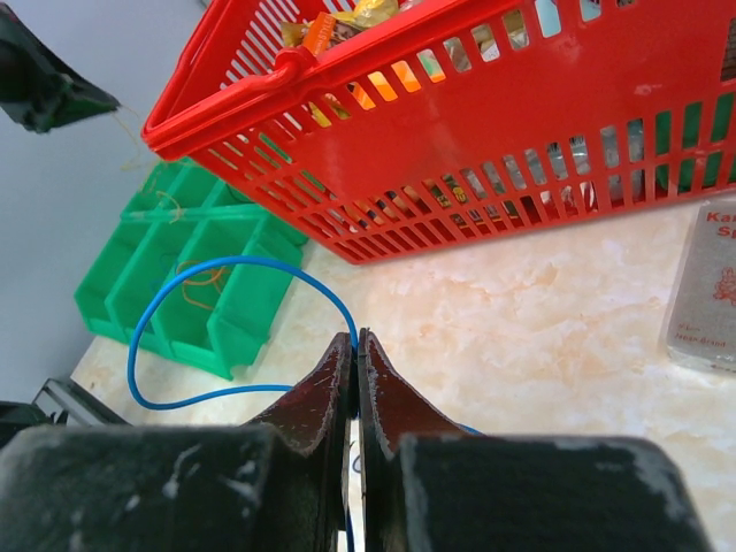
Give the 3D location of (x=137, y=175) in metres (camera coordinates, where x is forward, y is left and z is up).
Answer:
(0.808, 0.416, 0.189)

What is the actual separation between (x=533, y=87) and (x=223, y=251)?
0.42 metres

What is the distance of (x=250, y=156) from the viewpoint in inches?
13.05

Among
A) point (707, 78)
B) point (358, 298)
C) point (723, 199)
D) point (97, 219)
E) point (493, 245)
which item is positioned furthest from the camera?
point (97, 219)

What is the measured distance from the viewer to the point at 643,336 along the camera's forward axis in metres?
0.31

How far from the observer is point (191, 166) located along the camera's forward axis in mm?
667

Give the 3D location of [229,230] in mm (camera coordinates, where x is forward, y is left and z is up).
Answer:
(554, 170, 61)

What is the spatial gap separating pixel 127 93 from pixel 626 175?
0.80 metres

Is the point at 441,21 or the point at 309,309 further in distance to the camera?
the point at 309,309

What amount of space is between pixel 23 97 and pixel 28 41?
2.01 inches

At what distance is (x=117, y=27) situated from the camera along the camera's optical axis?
2.479 feet

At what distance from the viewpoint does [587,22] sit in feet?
0.71

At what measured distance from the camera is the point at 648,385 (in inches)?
11.49

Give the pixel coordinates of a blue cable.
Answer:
(236, 260)

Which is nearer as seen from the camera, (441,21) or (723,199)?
(441,21)

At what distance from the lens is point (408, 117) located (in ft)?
0.93

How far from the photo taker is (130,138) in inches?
31.15

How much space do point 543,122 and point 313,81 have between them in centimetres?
14.2
